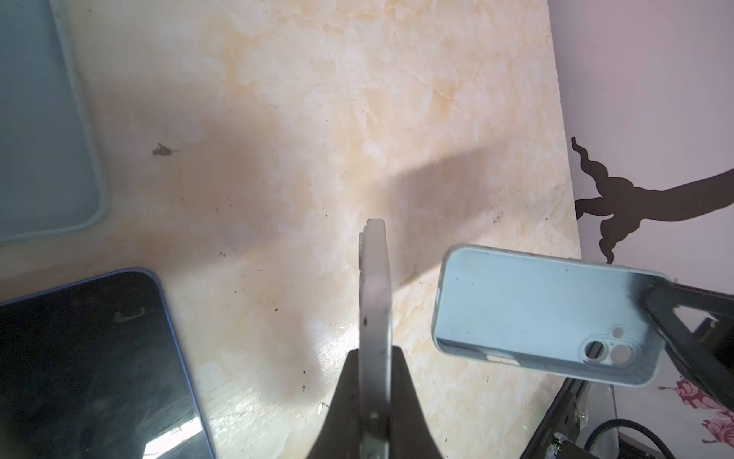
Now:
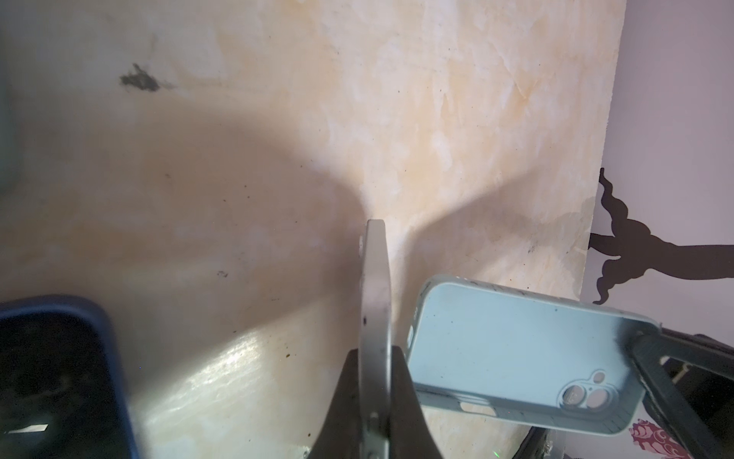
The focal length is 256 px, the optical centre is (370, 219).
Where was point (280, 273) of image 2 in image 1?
[260, 252]
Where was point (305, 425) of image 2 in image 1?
[299, 364]
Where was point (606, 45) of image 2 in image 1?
[533, 35]
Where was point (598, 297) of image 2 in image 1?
[604, 259]
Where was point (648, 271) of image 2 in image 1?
[642, 222]
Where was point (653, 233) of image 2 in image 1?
[635, 185]
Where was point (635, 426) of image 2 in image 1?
[680, 384]
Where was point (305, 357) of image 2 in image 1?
[289, 312]
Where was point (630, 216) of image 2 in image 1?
[610, 174]
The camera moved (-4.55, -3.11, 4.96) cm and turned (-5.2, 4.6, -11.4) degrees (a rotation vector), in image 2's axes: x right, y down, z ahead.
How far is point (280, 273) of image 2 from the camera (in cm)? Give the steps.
Match in image 1: (260, 252)
Lens distortion: small
Corrected for the turn = (260, 252) rotated by (5.2, -4.6, 11.4) degrees = (233, 204)
Shift in y = 204 - 273 = -69 px
Pixels from centre = 204 - 219 = -15 px
Depth = (focal length × move down - pixels from centre × move ahead) / shift = (256 × (-3.11) - (-15) × 4.96) / (-69) = (-796.16 - (-74.4)) / (-69) = -721.76 / (-69) = 10.5 cm
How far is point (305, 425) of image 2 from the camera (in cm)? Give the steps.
Match in image 1: (299, 364)
Lens distortion: small, but non-square pixels can throw off triangulation
Depth by eye ≈ 12.5 cm
